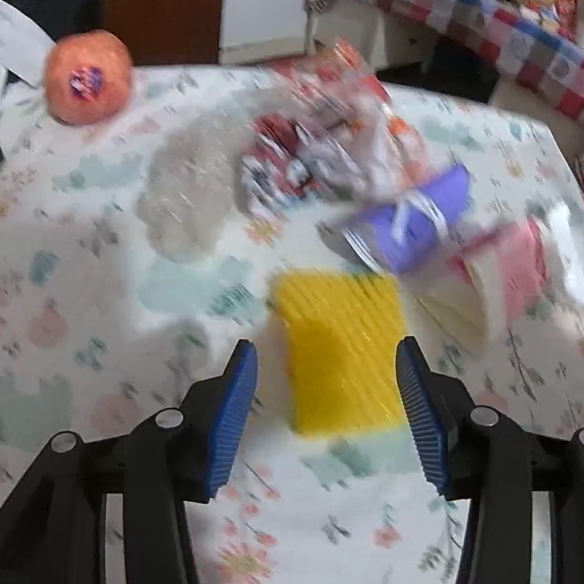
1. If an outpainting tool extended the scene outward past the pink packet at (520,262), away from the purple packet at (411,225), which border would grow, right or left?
Right
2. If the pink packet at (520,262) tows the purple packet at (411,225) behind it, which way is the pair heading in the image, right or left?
Right
